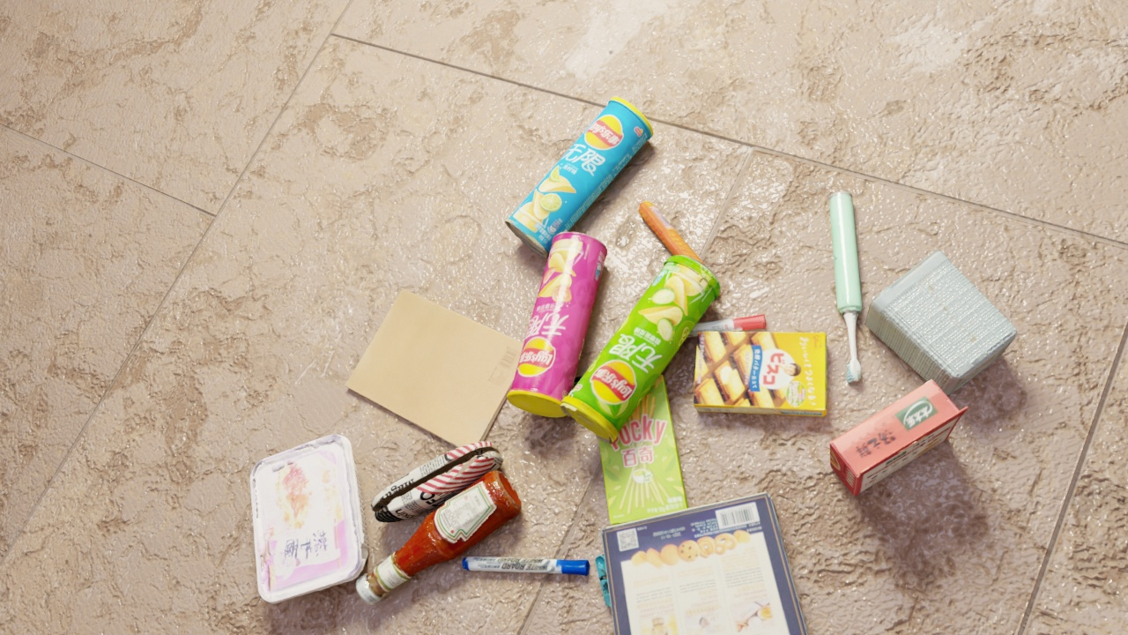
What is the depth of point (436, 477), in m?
0.902
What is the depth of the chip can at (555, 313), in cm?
94.6
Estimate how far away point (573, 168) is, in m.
0.983
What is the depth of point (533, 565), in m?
0.885
